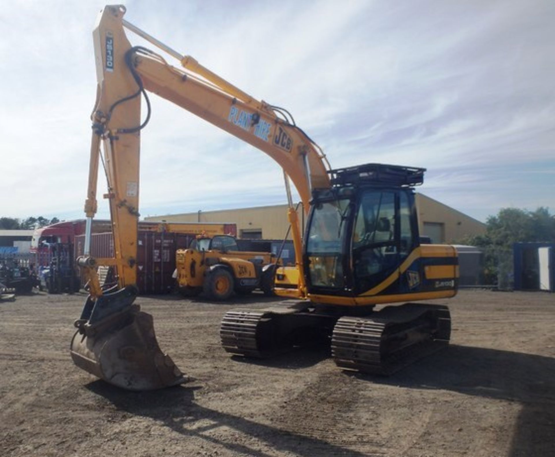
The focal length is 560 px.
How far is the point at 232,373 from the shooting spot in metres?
7.89

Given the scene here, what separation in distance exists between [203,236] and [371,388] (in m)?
13.9

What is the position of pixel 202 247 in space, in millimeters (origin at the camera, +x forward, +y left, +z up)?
(20203, 2703, -695)

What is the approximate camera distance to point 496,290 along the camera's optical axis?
23.7m

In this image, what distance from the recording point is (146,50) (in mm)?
7648

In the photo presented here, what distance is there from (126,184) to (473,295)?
1703 cm

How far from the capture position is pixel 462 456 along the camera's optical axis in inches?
192

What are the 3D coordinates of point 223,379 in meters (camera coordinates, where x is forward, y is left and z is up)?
(7.57, 0.73, -2.02)

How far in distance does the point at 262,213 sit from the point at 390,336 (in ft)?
128

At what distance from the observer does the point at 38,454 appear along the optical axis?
194 inches

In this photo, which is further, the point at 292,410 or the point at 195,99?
the point at 195,99

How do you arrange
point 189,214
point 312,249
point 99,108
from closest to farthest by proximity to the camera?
point 99,108, point 312,249, point 189,214

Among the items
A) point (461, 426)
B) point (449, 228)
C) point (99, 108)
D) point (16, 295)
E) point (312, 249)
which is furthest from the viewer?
point (449, 228)

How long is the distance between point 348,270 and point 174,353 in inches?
132

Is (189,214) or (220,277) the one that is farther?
(189,214)

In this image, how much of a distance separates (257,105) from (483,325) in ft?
24.7

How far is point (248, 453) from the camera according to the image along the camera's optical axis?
16.1 ft

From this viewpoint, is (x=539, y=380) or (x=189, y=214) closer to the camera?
(x=539, y=380)

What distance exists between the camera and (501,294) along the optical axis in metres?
21.8

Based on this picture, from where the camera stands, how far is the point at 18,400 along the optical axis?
21.6 ft

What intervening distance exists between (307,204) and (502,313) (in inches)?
332

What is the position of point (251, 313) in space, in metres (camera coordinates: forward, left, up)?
(9.09, 0.43, -1.37)

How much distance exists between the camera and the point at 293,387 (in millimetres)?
7090
